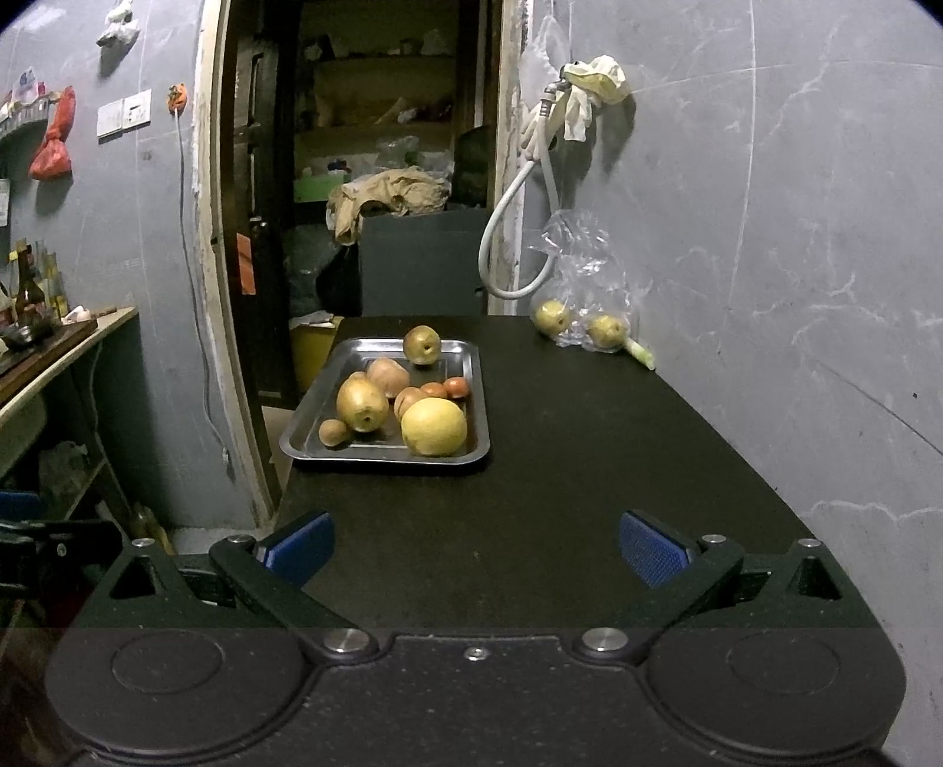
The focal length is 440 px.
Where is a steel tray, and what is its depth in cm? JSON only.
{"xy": [352, 355], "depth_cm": 63.2}
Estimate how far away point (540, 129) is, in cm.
74.4
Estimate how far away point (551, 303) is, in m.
0.72
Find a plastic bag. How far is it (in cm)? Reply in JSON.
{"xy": [581, 307], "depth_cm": 68.5}
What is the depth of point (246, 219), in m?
1.54
